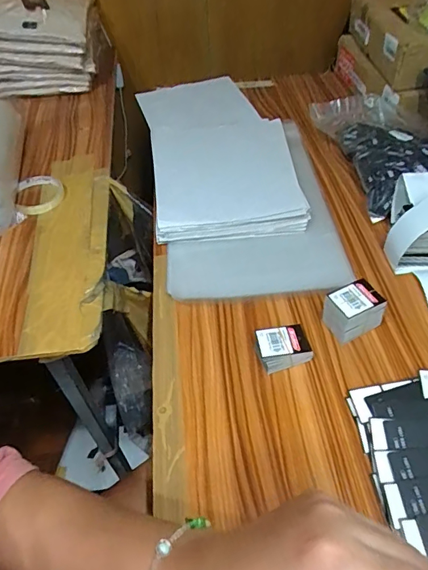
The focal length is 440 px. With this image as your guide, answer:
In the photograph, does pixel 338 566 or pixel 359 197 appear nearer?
pixel 338 566

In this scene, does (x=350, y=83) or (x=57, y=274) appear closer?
(x=57, y=274)

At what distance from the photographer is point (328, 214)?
623 mm

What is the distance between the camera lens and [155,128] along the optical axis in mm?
818

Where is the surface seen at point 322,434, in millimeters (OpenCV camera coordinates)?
(106, 146, 429)

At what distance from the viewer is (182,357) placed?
49.1cm

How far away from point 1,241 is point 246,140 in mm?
437

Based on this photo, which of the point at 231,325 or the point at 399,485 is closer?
the point at 399,485

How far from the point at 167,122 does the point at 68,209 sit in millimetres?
288

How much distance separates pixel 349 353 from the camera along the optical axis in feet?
1.60

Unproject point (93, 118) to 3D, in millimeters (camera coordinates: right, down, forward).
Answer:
(-253, -349, 939)

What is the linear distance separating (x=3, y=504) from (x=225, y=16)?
4.194 ft

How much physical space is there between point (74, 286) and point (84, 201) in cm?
19.0

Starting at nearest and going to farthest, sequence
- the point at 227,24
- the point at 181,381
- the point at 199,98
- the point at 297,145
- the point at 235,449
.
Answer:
the point at 235,449 → the point at 181,381 → the point at 297,145 → the point at 199,98 → the point at 227,24

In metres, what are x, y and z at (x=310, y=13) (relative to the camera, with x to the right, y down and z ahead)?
(0.252, -0.712, 1.189)

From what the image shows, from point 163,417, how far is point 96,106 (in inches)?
30.34

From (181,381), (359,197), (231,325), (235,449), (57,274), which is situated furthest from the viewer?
(359,197)

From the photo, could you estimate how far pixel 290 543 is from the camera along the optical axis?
17.7 centimetres

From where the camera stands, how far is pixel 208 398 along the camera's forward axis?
0.46 metres

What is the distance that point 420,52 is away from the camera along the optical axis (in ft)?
2.30

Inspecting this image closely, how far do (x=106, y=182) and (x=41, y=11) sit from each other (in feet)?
1.48

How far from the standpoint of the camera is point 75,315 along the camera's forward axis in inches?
21.22

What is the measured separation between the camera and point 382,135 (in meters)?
0.66
